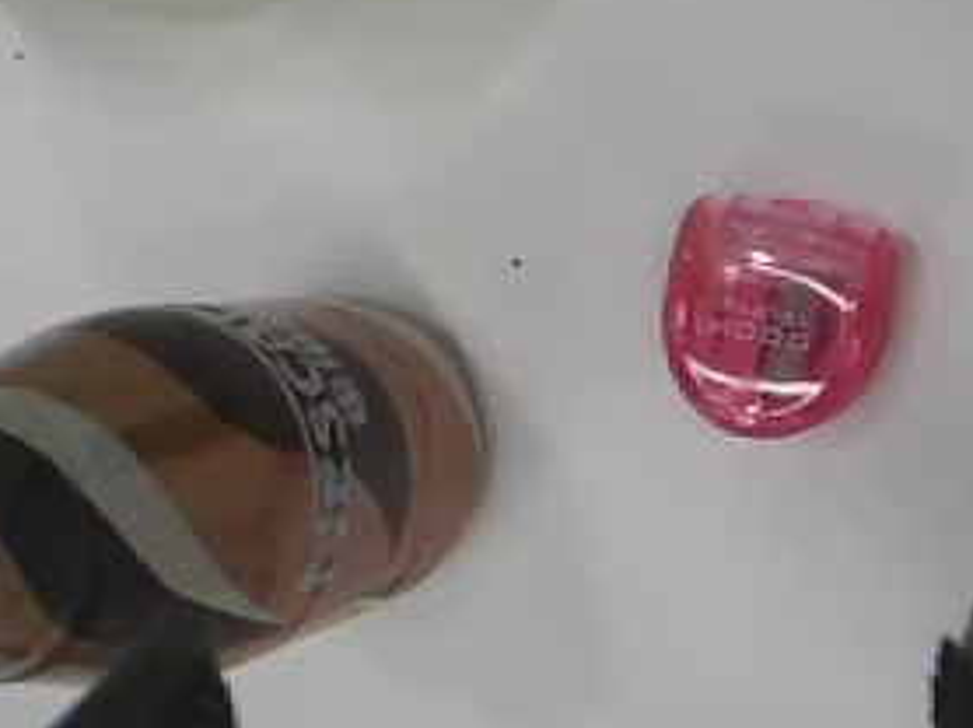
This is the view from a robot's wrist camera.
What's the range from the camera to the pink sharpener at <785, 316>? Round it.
~28 centimetres
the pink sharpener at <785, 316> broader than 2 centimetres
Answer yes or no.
yes
